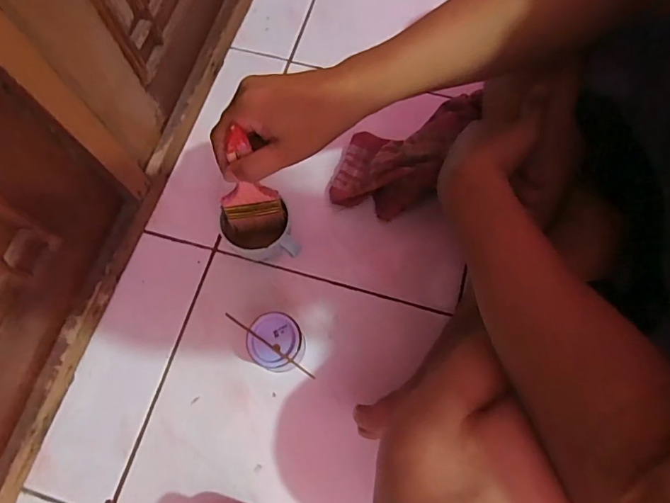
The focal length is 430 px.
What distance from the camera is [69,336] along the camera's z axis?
1.522ft

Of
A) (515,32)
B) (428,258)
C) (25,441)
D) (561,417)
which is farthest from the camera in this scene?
(428,258)

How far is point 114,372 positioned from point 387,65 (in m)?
0.431

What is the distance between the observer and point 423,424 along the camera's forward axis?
0.300 m

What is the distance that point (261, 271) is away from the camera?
51.6 centimetres

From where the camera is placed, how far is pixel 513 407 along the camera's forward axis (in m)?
0.293

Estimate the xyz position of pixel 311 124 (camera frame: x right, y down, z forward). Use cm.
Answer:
(-1.8, -10.1, 34.4)

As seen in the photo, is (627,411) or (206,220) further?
(206,220)

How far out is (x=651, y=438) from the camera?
0.213 meters

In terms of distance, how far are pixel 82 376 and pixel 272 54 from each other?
487 mm

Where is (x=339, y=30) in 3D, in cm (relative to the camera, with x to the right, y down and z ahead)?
(0.7, -31.9, 62.4)

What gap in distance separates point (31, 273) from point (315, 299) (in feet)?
0.921

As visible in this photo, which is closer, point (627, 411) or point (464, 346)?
point (627, 411)

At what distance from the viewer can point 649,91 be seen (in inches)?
17.84

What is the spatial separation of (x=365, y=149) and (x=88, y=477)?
0.476 metres

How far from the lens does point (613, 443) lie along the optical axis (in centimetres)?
22.3

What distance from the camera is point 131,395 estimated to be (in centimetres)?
47.7

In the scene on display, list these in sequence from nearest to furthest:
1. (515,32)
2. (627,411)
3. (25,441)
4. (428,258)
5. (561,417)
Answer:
(627,411) → (561,417) → (515,32) → (25,441) → (428,258)

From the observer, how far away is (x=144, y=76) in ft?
1.561

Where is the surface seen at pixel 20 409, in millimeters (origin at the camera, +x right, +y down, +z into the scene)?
(-310, 155, 426)

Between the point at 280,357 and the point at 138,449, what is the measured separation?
0.184m

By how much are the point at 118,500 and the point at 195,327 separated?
0.603ft

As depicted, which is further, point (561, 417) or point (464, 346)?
point (464, 346)
